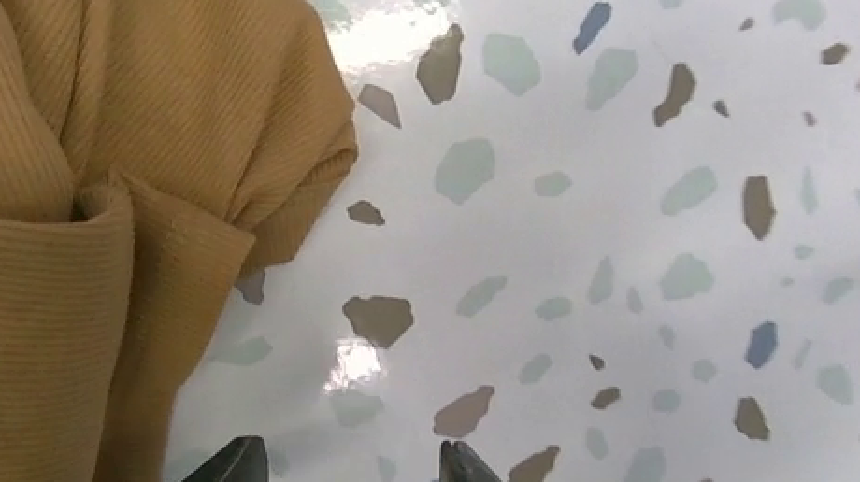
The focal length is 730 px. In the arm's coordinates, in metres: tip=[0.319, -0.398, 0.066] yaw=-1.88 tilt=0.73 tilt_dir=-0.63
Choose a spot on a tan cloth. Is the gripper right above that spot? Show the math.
Tan cloth: pixel (66, 113)
Where the gripper would land: (306, 397)
Error right in the image ≈ -0.053 m
Error up in the image ≈ 0.067 m
Image right, in the arm's axes = (cos(yaw), sin(yaw)) = (cos(-1.88), sin(-1.88)) = (-0.304, -0.953)
Image up, in the arm's axes = (-sin(yaw), cos(yaw)) = (0.953, -0.304)
Move = error right × image right + error up × image up = -0.053 × (-0.304, -0.953) + 0.067 × (0.953, -0.304) = (0.080, 0.030) m
Goal = tip + move = (0.319, -0.398) + (0.080, 0.030) = (0.399, -0.368) m
Length of the move = √(0.080² + 0.030²) = 0.085 m
Lined up (within 0.02 m)? 0.085 ≥ 0.02, so no
